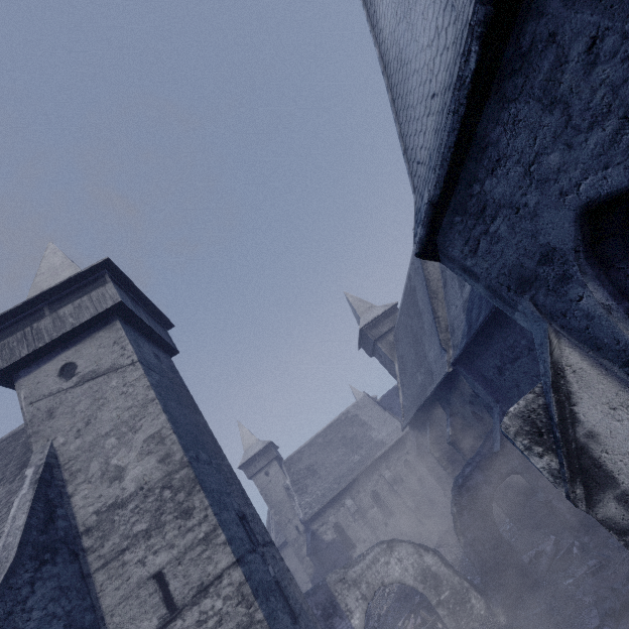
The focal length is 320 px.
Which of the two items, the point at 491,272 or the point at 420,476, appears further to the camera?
the point at 420,476

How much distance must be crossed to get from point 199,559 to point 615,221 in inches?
323

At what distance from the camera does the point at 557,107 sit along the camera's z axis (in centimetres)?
219

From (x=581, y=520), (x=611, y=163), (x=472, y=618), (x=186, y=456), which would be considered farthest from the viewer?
(x=472, y=618)

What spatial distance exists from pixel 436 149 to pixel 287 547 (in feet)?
134

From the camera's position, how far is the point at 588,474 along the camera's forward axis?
9.43 ft

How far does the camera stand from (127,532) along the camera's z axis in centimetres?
672

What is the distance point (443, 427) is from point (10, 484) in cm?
1896

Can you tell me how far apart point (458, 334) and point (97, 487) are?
12.5 metres

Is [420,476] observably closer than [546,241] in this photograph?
No

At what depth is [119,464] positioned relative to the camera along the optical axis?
7.40 meters

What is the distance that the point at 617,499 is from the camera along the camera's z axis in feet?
9.10

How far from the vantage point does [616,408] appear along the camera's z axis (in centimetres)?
284

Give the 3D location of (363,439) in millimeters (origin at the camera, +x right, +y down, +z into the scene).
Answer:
(5093, 13108, 33701)

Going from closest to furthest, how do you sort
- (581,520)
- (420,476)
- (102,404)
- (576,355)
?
(576,355) → (102,404) → (581,520) → (420,476)

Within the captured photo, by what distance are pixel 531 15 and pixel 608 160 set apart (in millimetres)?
1043

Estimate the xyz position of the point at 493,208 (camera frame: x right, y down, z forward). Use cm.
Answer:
(163, -97, 296)

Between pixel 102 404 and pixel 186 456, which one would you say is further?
pixel 102 404

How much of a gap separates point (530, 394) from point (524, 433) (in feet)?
1.31

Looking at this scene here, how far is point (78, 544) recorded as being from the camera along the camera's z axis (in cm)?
661

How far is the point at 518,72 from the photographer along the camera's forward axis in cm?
226

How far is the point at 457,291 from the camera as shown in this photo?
43.3 feet

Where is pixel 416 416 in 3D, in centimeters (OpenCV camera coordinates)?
(698, 699, 2208)
